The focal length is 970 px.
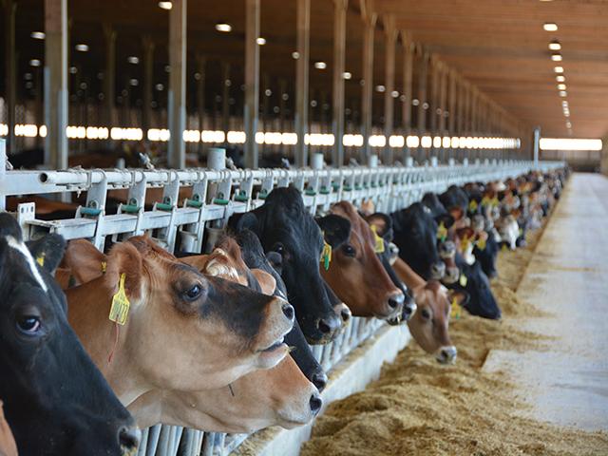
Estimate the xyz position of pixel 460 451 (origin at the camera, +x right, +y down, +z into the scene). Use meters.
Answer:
(0.91, 1.30, 5.65)

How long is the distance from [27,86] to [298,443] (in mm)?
40322

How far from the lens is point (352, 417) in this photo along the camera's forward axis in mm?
6484

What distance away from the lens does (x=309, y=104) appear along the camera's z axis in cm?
4653

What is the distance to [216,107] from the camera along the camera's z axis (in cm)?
4856

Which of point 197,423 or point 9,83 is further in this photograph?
point 9,83

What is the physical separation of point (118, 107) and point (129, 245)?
49442 mm

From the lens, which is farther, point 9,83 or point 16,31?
point 16,31

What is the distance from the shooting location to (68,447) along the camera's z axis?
237cm

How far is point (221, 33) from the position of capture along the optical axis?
25328 mm

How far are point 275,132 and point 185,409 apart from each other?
164ft

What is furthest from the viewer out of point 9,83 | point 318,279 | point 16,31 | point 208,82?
point 208,82

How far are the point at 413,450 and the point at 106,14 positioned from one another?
19.0 metres

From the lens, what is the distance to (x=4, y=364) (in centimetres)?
234

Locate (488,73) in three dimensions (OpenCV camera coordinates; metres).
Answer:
(6.53, -5.45, 34.38)

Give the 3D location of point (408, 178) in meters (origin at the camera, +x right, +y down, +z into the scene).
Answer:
(1.28, -0.61, 11.88)

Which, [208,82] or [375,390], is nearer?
[375,390]

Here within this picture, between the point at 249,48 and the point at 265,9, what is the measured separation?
27.6ft

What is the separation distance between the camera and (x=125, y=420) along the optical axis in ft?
7.94

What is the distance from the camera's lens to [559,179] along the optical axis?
47250mm

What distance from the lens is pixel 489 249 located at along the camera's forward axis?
13969 millimetres

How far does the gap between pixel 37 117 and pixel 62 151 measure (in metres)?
28.9

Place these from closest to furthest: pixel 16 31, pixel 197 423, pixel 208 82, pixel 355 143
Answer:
pixel 197 423 < pixel 16 31 < pixel 208 82 < pixel 355 143
